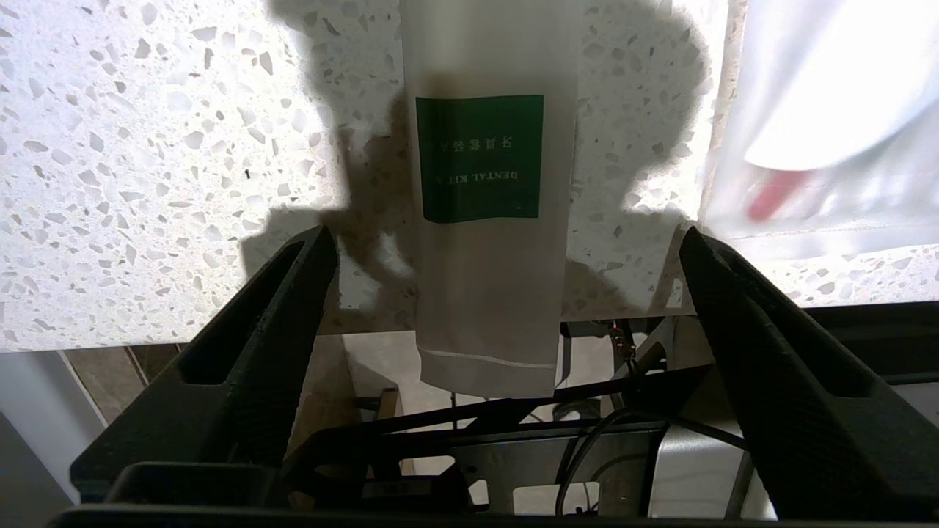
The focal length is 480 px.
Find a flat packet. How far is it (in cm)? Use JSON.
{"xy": [830, 125], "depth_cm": 10.9}
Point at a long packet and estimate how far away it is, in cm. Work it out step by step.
Position in the image: (483, 221)
Endpoints: (412, 198), (569, 198)
Size in the image = 569 - 412 = 157 px
Physical size ≈ 3.8 cm
Depth = focal length × physical size / size in the image = 480 × 3.8 / 157 = 11.6 cm
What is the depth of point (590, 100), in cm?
11.2
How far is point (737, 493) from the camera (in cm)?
28.7
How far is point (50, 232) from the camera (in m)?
0.127
